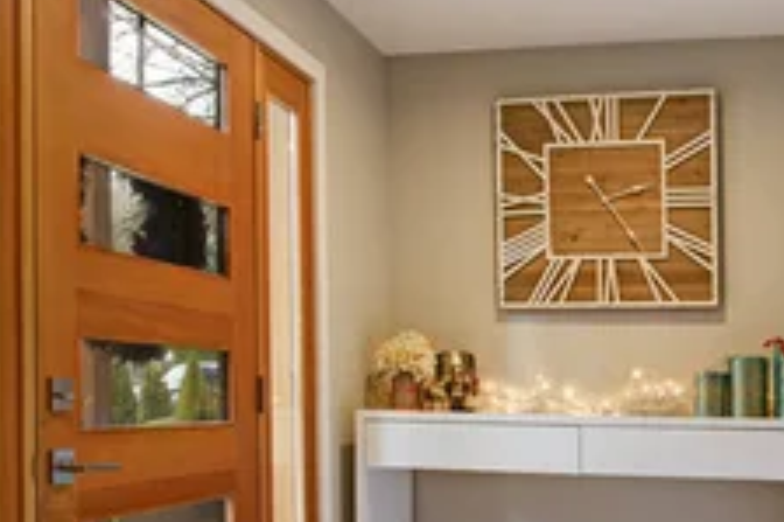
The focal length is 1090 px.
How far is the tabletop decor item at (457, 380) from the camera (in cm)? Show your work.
Edge pixels: (457, 349), (457, 413)
Real size ≈ 22.7 cm
Apparent size = 413 - 349 = 64 px
Depth = focal length * real size / apparent size = 1090 * 22.7 / 64 = 386.6 cm
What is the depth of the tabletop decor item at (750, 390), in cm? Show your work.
Edge pixels: (748, 354), (750, 418)
Real size ≈ 20.5 cm
Apparent size = sqrt((750 - 748)^2 + (418 - 354)^2) = 64 px
Depth = focal length * real size / apparent size = 1090 * 20.5 / 64 = 349.1 cm
